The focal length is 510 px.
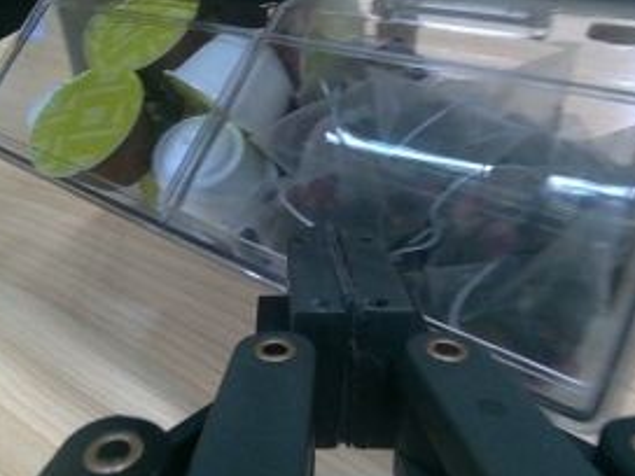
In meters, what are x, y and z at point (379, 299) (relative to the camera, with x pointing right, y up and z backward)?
(0.010, -0.010, -0.083)

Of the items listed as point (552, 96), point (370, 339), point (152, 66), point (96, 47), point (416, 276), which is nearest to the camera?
point (370, 339)

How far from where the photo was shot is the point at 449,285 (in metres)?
0.151

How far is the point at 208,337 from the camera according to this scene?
22.3cm

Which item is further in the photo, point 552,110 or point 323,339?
point 552,110

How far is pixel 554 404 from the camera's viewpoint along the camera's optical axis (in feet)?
0.361

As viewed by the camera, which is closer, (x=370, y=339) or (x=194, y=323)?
(x=370, y=339)

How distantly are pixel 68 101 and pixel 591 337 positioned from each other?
198mm

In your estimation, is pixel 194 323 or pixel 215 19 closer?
pixel 215 19

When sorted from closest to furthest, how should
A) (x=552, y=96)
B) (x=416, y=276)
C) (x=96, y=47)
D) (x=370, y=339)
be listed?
(x=370, y=339)
(x=416, y=276)
(x=552, y=96)
(x=96, y=47)

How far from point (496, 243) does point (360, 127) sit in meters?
0.064

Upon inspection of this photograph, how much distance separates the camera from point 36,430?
200mm

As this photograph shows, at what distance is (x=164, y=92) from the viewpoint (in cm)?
20.0

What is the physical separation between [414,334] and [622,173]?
9.8 cm

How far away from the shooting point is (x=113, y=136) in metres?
0.184

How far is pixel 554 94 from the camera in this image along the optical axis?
0.178m

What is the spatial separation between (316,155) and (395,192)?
30 mm

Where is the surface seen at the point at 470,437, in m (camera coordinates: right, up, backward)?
(0.016, -0.022, -0.056)

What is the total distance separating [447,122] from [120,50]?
13.7 cm

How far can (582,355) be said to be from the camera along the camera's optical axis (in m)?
0.116

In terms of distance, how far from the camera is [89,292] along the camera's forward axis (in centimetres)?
24.9

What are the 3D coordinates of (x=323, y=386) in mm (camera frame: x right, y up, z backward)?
(1, -24, -81)

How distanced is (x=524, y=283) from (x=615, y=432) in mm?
89
